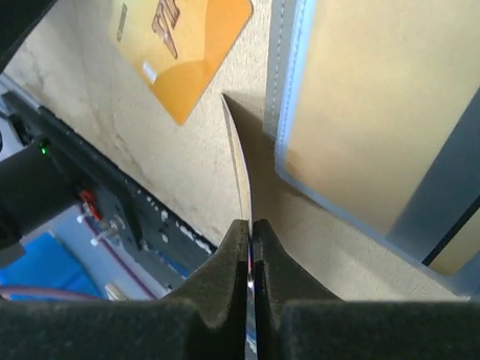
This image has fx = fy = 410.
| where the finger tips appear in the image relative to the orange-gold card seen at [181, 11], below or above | below |
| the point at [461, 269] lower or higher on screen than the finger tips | lower |
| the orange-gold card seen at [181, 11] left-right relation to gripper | left |
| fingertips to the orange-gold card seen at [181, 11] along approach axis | 2.1in |
